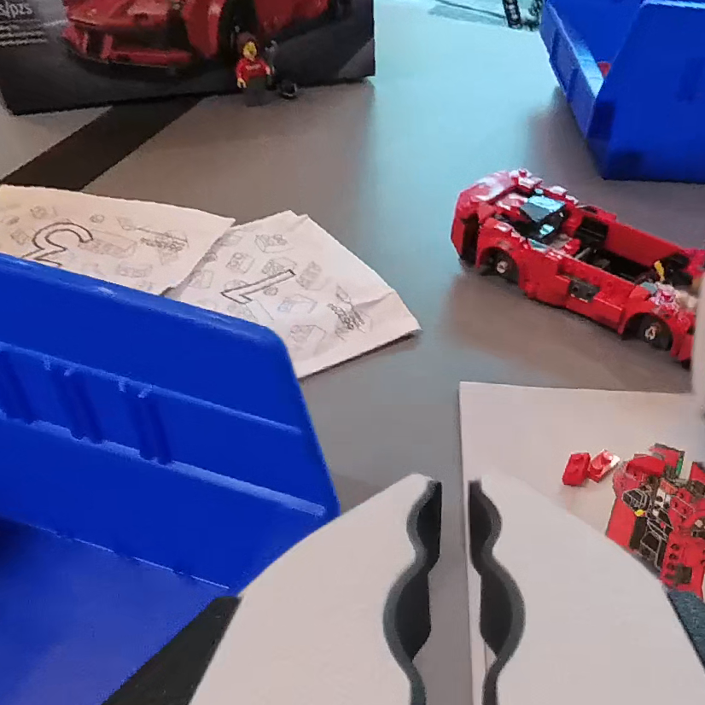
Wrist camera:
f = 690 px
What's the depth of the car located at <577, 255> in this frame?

About 0.378 meters

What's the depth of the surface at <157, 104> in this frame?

About 0.577 meters

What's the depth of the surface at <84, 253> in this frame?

About 0.398 meters

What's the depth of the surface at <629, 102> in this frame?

About 0.455 meters

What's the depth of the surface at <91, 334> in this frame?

About 0.196 meters

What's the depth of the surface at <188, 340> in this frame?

About 0.183 meters

